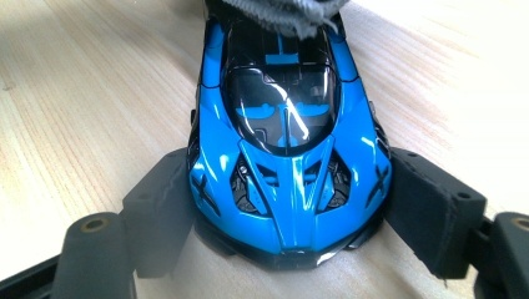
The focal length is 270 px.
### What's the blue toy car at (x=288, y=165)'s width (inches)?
2.3 in

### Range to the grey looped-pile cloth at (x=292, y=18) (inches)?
3.3 in

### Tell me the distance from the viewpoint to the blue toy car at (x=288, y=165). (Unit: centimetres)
8.7 cm

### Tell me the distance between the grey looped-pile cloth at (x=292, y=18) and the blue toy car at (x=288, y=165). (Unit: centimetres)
4.6 cm

